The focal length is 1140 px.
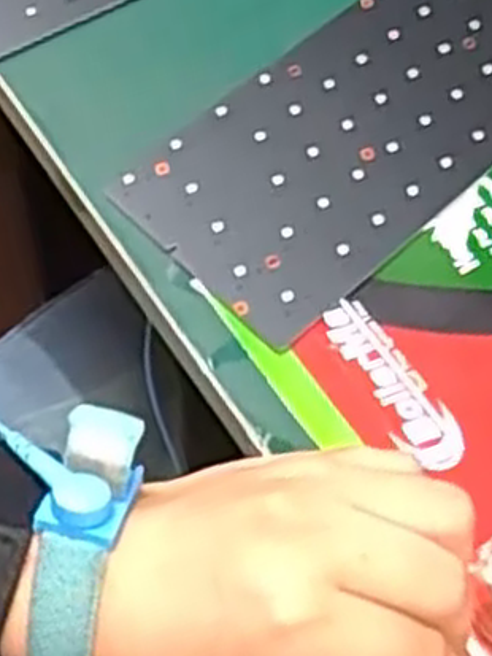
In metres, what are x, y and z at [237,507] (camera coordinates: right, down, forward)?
(-0.002, 0.048, 0.305)

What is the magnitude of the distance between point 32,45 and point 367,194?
149 mm

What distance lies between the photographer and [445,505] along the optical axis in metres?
0.315

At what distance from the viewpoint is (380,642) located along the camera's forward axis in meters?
0.291

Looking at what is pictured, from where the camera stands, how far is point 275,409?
1.278 ft

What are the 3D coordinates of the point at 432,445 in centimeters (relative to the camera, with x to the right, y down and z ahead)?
(6.3, 3.9, 38.2)

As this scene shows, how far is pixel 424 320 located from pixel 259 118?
10.4 centimetres

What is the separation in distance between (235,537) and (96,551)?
0.146 ft

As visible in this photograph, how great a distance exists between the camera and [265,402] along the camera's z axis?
15.39 inches

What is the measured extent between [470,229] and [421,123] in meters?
0.050

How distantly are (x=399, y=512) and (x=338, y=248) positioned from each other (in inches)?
5.18

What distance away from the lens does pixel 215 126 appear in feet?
1.437

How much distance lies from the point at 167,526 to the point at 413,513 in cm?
6.8

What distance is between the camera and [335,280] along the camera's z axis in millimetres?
408

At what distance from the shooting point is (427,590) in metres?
0.304

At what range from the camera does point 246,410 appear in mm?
388

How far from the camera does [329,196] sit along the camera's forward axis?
1.399 ft

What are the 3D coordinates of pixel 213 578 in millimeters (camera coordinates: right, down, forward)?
(-8, 65, 295)
